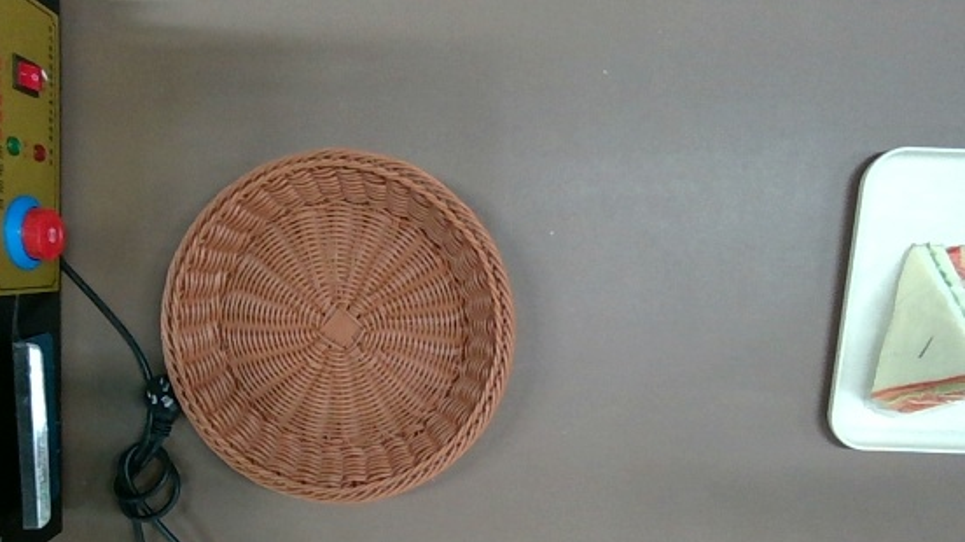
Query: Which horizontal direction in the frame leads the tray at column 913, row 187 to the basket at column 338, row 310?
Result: left
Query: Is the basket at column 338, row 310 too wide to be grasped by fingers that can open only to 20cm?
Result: yep
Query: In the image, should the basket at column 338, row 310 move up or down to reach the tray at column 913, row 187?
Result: up
